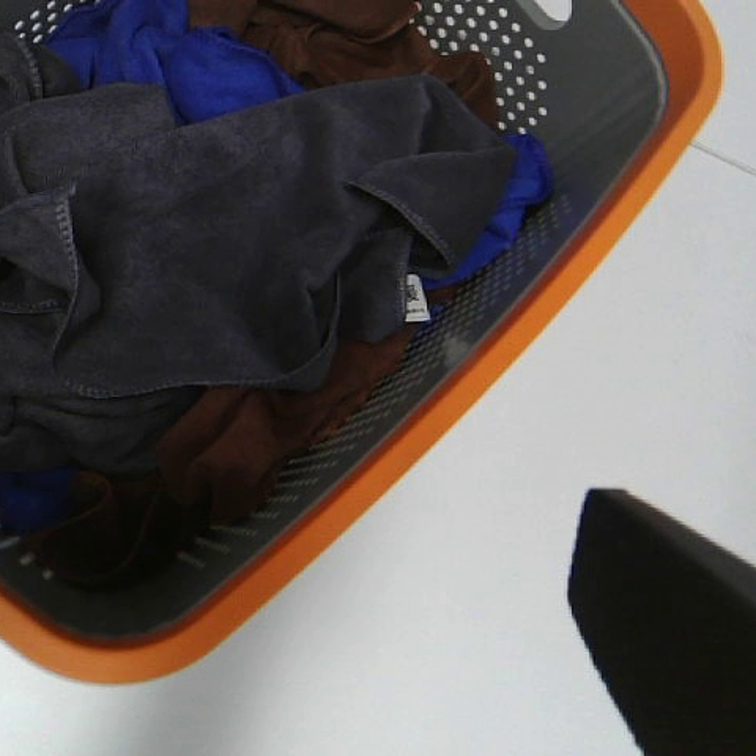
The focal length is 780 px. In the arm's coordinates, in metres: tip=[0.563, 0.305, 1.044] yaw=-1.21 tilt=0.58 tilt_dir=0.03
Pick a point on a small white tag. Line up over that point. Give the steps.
Small white tag: pixel (415, 296)
Where the gripper would land: (144, 508)
Error right in the image ≈ 0.135 m
Error up in the image ≈ 0.109 m
Image right, in the arm's axes = (cos(yaw), sin(yaw)) = (cos(-1.21), sin(-1.21)) = (0.353, -0.936)
Image up, in the arm's axes = (-sin(yaw), cos(yaw)) = (0.936, 0.353)
Move = error right × image right + error up × image up = 0.135 × (0.353, -0.936) + 0.109 × (0.936, 0.353) = (0.150, -0.088) m
New position = tip + move = (0.563, 0.305) + (0.150, -0.088) = (0.713, 0.217) m
Distance to move = √(0.150² + (-0.088)²) = 0.174 m
Lined up already (within 0.02 m)? 0.174 ≥ 0.02, so no
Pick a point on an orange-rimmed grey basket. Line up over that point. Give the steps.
Orange-rimmed grey basket: pixel (585, 109)
Where the gripper would land: (144, 508)
Error right in the image ≈ 0.212 m
Error up in the image ≈ 0.201 m
Image right, in the arm's axes = (cos(yaw), sin(yaw)) = (cos(-1.21), sin(-1.21)) = (0.353, -0.936)
Image up, in the arm's axes = (-sin(yaw), cos(yaw)) = (0.936, 0.353)
Move = error right × image right + error up × image up = 0.212 × (0.353, -0.936) + 0.201 × (0.936, 0.353) = (0.263, -0.127) m
New position = tip + move = (0.563, 0.305) + (0.263, -0.127) = (0.826, 0.178) m
Distance to move = √(0.263² + (-0.127)²) = 0.292 m
Lined up already (within 0.02 m)? 0.292 ≥ 0.02, so no
